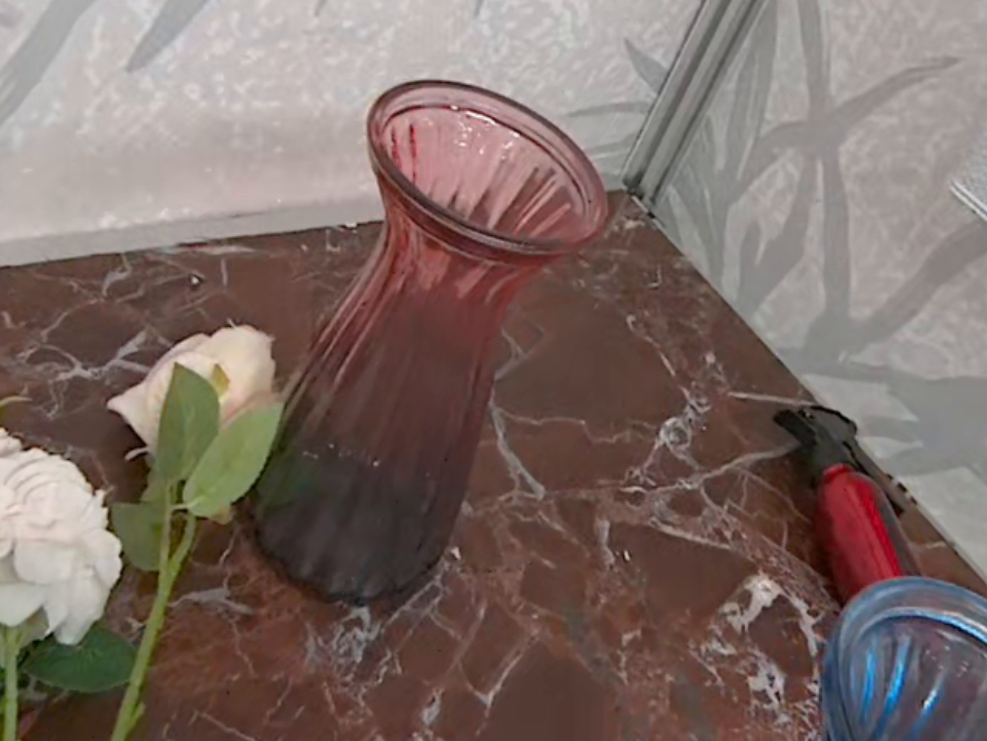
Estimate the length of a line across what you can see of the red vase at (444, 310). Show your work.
Actual span ≈ 22.2 cm
Endpoints: (358, 601), (507, 99)
Apparent span = √((507 - 358)² + (601 - 99)²) = 524 px
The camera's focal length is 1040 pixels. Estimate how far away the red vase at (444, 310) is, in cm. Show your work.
Distance from the camera = focal length · actual span / apparent span = 1040 · 22.2 / 524 = 44.1 cm
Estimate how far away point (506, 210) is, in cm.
44.4
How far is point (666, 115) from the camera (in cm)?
90.9
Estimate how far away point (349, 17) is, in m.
0.656
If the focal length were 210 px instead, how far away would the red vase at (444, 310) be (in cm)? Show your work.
Distance from the camera = focal length · actual span / apparent span = 210 · 22.2 / 524 = 8.9 cm
